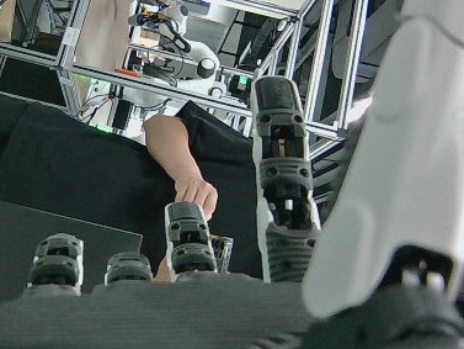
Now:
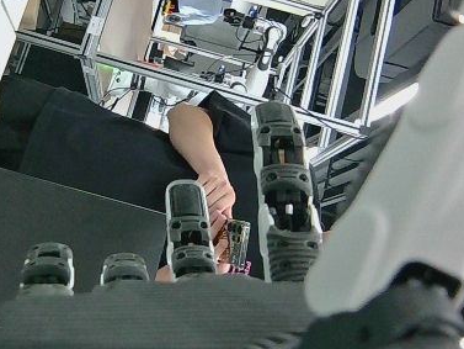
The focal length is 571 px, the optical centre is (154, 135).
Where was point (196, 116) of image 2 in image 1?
[172, 126]
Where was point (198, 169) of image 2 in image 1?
[177, 179]
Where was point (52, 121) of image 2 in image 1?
[26, 137]
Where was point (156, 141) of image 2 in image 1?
[134, 152]
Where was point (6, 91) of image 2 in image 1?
out of view
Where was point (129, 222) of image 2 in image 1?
[101, 244]
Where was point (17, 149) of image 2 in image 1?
out of view
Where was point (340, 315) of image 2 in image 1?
on the gripper
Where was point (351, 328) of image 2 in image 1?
on the gripper
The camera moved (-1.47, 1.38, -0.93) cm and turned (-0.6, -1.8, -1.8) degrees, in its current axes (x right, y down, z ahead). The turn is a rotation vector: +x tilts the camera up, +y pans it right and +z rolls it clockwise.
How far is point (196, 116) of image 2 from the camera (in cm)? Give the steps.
Match in image 1: (172, 126)
Lens distortion: small
With the camera's turn undone = (172, 126) rotated by (0.6, 1.8, 1.8) degrees = (190, 121)
Parallax in x = 190 - 196 = -6 px, too small to triangulate
Depth by eye ≈ 129.9 cm
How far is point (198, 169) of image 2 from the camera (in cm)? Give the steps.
Match in image 1: (177, 179)
Lens distortion: small
With the camera's turn undone = (177, 179) rotated by (0.6, 1.8, 1.8) degrees = (194, 174)
Parallax in y = 174 - 169 = 5 px, too small to triangulate
Depth by eye ≈ 119.7 cm
